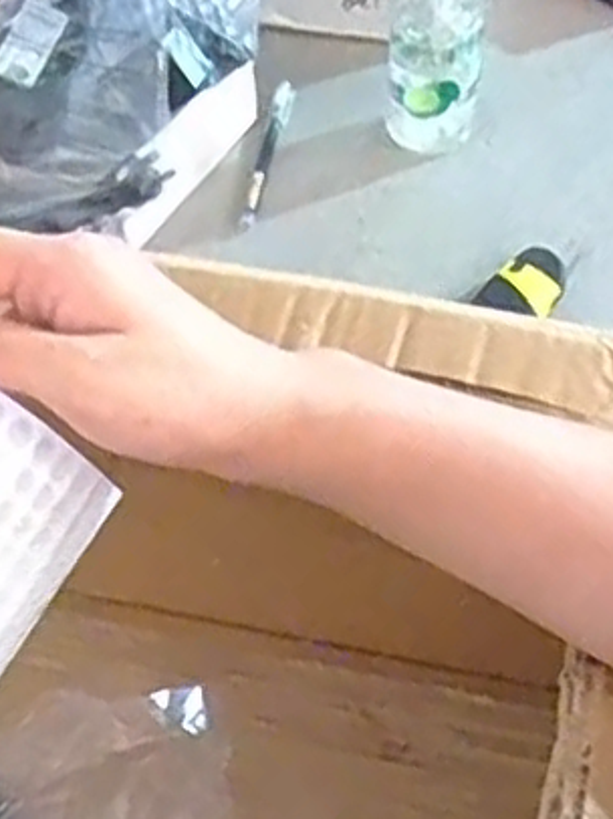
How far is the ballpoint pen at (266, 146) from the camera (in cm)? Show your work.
Edges: (288, 80), (249, 227)
Real size across the view ~ 10.4 cm
Size in the image = sqrt((288 - 249)**2 + (227 - 80)**2) = 152 px
Focal length ~ 1170 px
Depth = focal length * real size / size in the image = 1170 * 10.4 / 152 = 80.1 cm
